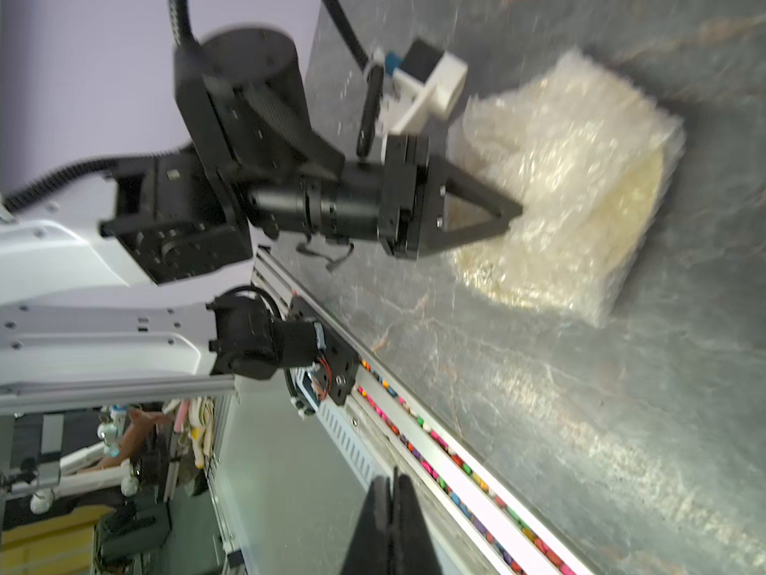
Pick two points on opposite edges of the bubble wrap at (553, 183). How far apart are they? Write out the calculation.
Physical size ≈ 15.5 cm
Opposite edges: (449, 137), (648, 226)
Apparent size = √((648 − 449)² + (226 − 137)²) = 218 px
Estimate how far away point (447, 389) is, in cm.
30.5
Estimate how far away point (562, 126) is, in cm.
21.8
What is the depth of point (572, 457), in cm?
22.6
